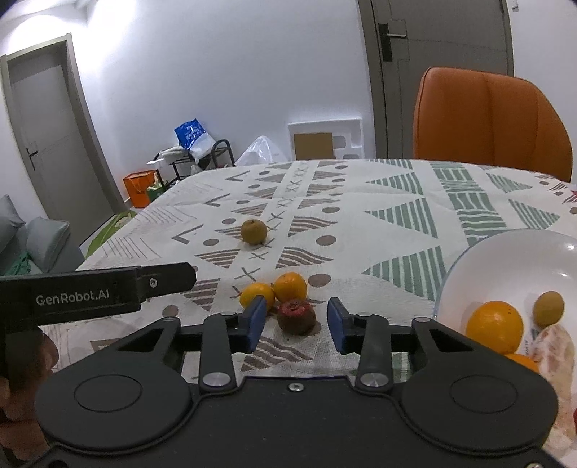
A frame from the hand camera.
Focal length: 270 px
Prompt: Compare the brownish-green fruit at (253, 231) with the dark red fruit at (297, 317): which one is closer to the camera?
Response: the dark red fruit

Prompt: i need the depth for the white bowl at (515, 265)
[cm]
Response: 15 centimetres

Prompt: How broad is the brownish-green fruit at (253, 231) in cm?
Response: 3 centimetres

